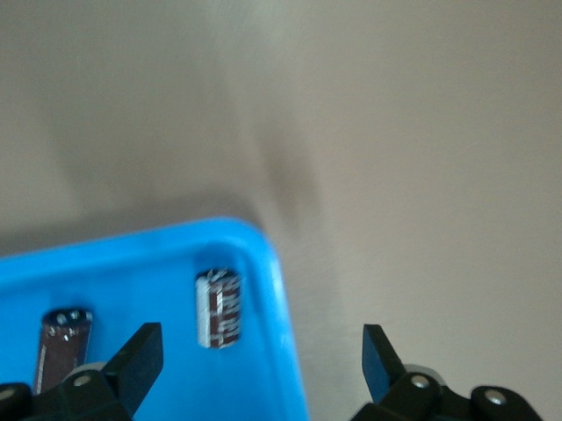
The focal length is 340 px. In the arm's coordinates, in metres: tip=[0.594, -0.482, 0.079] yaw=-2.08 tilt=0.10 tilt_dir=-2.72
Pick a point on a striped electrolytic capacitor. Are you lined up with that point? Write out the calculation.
Striped electrolytic capacitor: at (220, 308)
Where the gripper would land: (260, 301)
Offset right in the picture ≈ -0.024 m
Offset up in the picture ≈ -0.002 m
Picture right, in the arm's axes = (cos(yaw), sin(yaw)) = (cos(-2.08), sin(-2.08)) = (-0.487, -0.873)
Picture up, in the arm's axes = (-sin(yaw), cos(yaw)) = (0.873, -0.487)
Move = offset right × picture right + offset up × picture up = -0.024 × (-0.487, -0.873) + (-0.002) × (0.873, -0.487) = (0.010, 0.022) m
Target = tip + move = (0.594, -0.482) + (0.010, 0.022) = (0.604, -0.460) m
Length of the move = √(0.010² + 0.022²) = 0.024 m
Lined up (within 0.02 m)? 0.024 ≥ 0.02, so no
